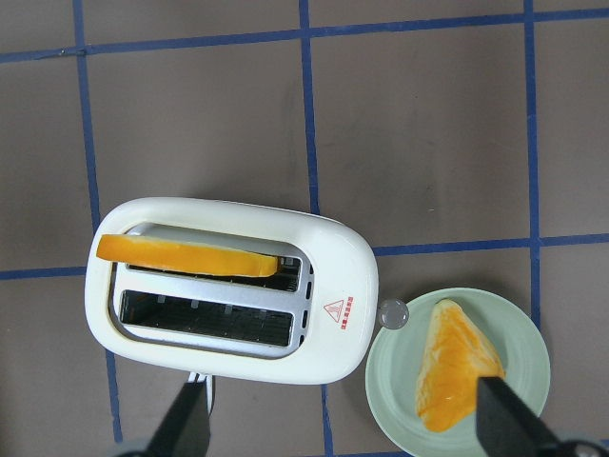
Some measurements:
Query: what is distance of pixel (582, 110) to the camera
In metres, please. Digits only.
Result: 0.472
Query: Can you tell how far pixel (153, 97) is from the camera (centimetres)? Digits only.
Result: 48.1
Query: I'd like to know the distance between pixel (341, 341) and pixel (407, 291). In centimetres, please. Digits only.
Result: 18.7
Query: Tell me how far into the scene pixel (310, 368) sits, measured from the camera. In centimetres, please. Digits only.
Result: 33.1
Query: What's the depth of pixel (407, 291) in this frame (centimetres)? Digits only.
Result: 49.4
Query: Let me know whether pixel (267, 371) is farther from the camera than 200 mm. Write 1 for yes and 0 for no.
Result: 1
